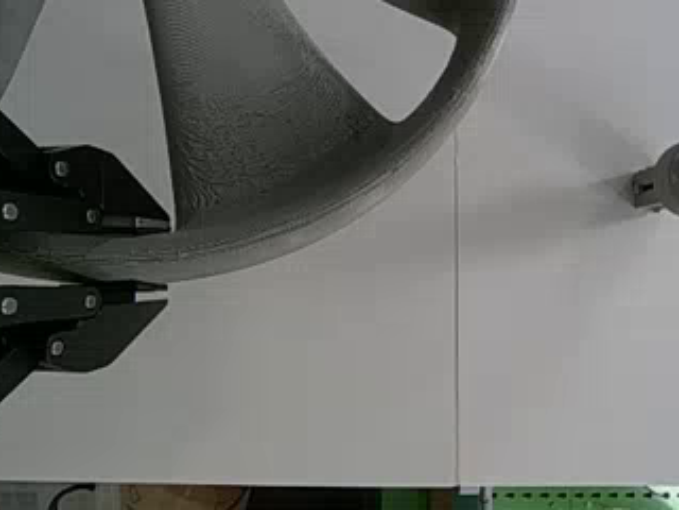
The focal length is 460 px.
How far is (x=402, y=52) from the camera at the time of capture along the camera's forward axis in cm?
45.8

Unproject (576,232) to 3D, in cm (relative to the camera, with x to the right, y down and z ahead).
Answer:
(23.7, -2.2, 45.0)

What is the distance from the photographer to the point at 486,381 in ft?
1.469

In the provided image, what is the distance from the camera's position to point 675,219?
447 mm

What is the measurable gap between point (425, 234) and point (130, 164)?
30.3 cm

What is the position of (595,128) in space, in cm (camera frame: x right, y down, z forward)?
(25.7, -12.7, 45.2)

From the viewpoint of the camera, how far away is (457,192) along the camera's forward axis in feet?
1.489

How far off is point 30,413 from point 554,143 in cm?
59.0

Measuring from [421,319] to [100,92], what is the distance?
39.3 centimetres

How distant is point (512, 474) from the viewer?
0.444 metres

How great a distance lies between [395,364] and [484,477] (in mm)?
142

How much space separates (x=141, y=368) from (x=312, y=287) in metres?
0.189

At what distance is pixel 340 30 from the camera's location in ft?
1.510

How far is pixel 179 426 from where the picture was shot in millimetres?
455

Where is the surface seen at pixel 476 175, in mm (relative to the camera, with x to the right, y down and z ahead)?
(137, -79, 454)

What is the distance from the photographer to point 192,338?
17.99 inches

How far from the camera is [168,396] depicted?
456 millimetres

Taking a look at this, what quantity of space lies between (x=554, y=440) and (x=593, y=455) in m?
0.041
